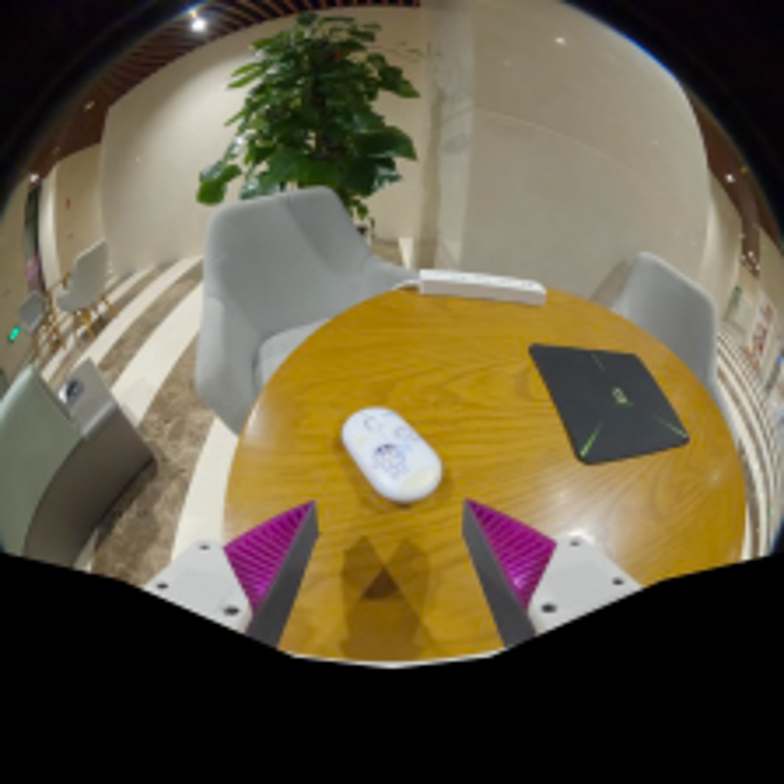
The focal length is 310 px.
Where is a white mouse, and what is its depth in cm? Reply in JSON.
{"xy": [397, 463], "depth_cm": 23.6}
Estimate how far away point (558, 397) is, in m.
0.329
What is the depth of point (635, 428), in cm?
29.2
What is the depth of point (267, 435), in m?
0.280
